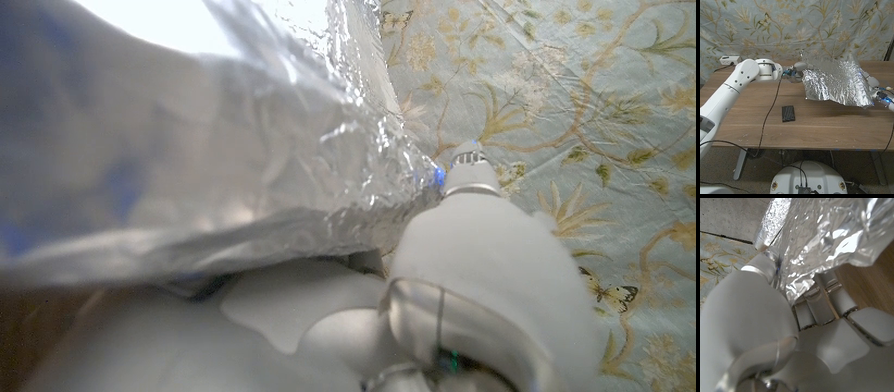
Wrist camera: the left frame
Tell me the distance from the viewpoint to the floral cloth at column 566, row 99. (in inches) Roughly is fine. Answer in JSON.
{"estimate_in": 18}
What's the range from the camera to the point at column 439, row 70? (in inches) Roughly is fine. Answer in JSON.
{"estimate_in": 22}
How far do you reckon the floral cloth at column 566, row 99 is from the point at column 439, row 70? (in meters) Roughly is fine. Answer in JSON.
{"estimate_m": 0.25}
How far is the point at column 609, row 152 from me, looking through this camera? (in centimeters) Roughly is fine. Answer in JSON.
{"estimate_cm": 43}
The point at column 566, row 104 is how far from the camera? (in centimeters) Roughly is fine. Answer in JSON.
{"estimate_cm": 46}
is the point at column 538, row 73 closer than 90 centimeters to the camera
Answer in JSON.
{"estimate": true}
